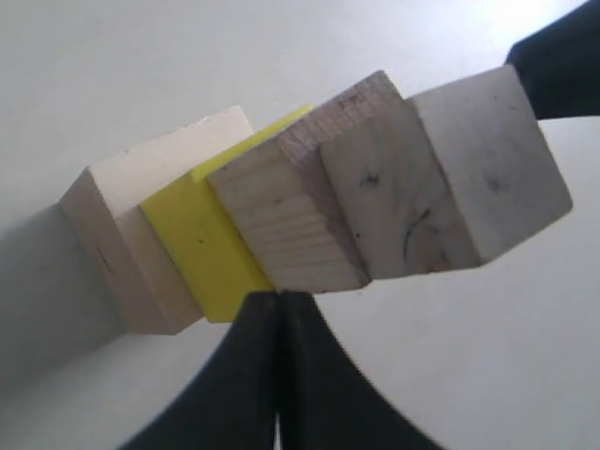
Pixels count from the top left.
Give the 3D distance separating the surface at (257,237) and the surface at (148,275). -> 72mm
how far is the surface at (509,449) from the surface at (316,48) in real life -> 319mm
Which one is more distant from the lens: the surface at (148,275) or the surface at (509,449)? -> the surface at (509,449)
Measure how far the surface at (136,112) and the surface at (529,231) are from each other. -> 254mm
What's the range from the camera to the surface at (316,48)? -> 405mm
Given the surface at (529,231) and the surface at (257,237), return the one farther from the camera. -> the surface at (257,237)
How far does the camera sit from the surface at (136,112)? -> 329mm
